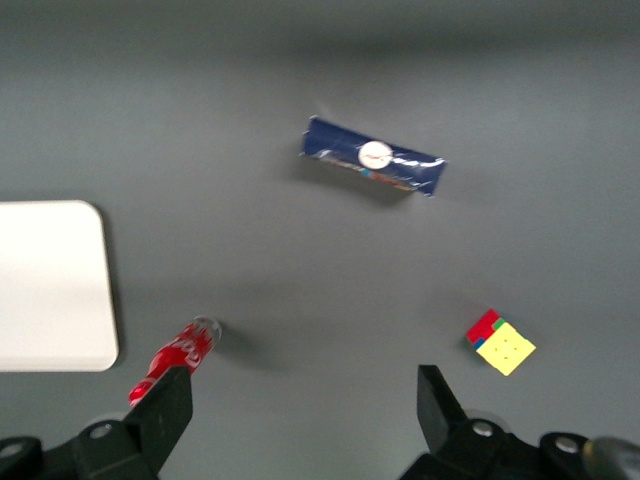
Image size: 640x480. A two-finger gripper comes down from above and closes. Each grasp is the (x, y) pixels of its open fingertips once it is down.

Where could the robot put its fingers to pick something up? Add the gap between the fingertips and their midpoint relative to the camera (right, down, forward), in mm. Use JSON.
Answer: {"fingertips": [[363, 179], [379, 132]], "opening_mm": 56, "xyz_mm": [54, -96, 443]}

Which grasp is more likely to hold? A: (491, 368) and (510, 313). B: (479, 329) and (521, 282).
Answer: A

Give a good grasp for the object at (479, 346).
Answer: [[474, 360], [519, 318]]

